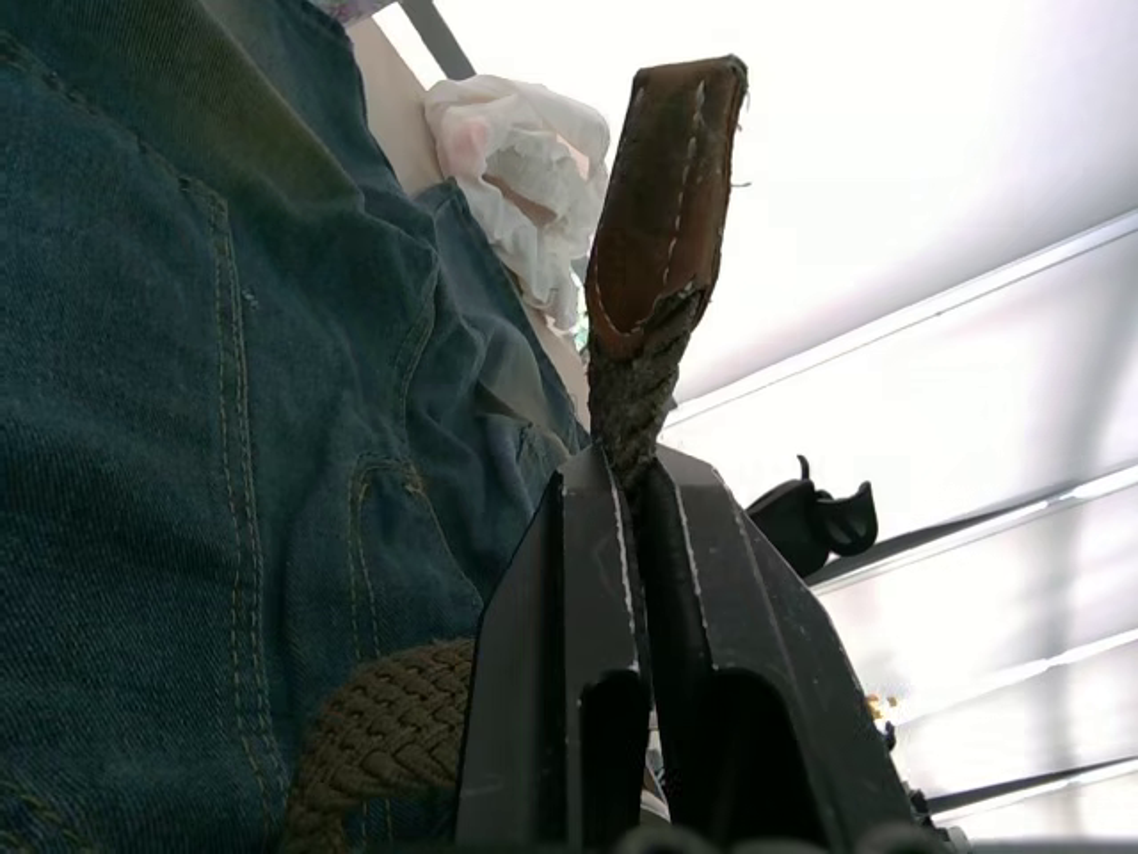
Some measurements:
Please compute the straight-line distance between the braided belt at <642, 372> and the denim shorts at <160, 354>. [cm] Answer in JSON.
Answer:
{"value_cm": 14}
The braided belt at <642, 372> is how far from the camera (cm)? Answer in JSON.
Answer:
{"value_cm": 8}
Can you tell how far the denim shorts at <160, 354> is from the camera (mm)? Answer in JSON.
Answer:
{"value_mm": 172}
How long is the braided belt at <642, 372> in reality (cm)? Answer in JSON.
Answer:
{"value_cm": 5}
